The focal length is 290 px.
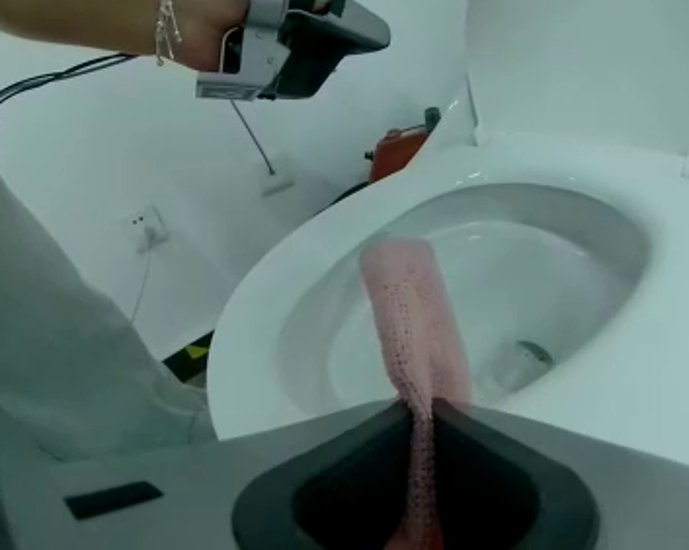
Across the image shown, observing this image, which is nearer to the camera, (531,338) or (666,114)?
(666,114)

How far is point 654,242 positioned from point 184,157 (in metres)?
0.848

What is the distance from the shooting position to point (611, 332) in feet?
0.373

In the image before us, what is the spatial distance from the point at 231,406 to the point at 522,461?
0.504ft

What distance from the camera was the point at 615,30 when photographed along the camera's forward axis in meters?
0.174

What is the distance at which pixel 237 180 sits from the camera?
2.441 ft

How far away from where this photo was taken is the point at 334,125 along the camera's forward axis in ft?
2.615

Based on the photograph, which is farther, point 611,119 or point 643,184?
point 611,119

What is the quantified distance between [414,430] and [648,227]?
226 millimetres

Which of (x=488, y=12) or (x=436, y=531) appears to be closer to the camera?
(x=436, y=531)

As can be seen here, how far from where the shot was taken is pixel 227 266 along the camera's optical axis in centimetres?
80.6

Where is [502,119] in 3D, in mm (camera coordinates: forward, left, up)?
(342, -213, 221)

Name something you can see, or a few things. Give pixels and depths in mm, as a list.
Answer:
- lid (617, 12): 162 mm
- pink cloth (410, 320): 113 mm

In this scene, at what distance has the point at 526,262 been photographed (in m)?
0.323

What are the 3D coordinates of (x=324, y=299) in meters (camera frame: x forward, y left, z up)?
(0.276, 0.018, -0.022)

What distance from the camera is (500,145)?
33.0 centimetres

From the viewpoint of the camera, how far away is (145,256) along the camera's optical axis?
2.311 feet

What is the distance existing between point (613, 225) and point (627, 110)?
0.152 meters
